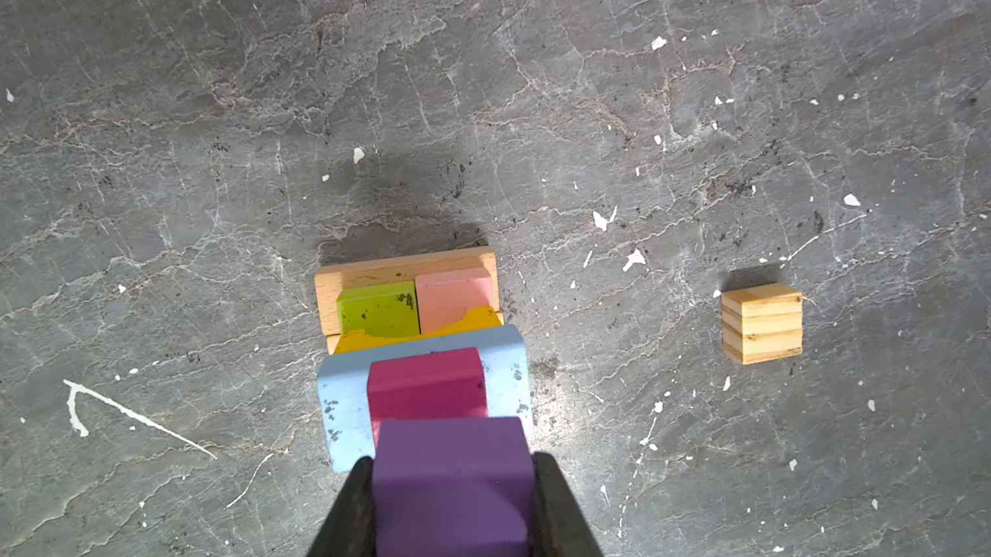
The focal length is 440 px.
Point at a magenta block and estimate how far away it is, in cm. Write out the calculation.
Position in the image: (432, 385)
Edges: (368, 405), (485, 387)
Apparent size = √((485 - 368)² + (405 - 387)²) = 118 px
Actual size ≈ 2.9 cm
Depth = focal length · actual size / apparent size = 440 · 2.9 / 118 = 10.8 cm
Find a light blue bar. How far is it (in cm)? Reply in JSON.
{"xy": [498, 342], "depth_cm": 12.9}
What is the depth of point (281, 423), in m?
0.200
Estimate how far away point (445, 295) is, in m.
0.168
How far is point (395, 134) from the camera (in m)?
0.186
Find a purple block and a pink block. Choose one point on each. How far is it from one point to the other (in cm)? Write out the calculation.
Purple block: at (454, 470), depth ≈ 8.1 cm
Pink block: at (454, 293), depth ≈ 16.8 cm
Difference in the image plane ≈ 2.0 cm
Depth difference = 16.8 - 8.1 = 8.7 cm
Distance = √(difference in the image plane² + depth difference²) = √(2.0² + 8.7²) = 8.9 cm
